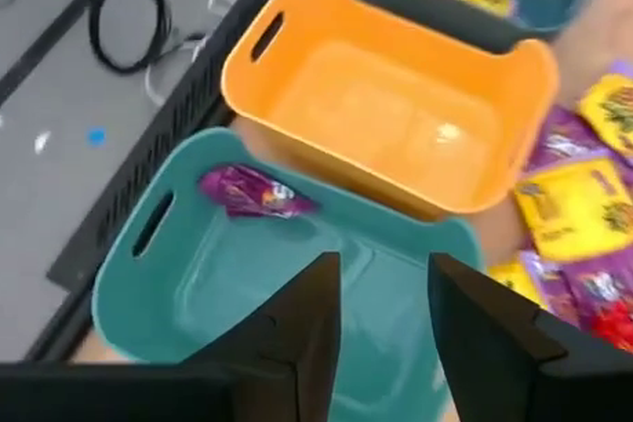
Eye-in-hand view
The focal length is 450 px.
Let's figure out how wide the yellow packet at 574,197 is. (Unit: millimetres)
77 mm.

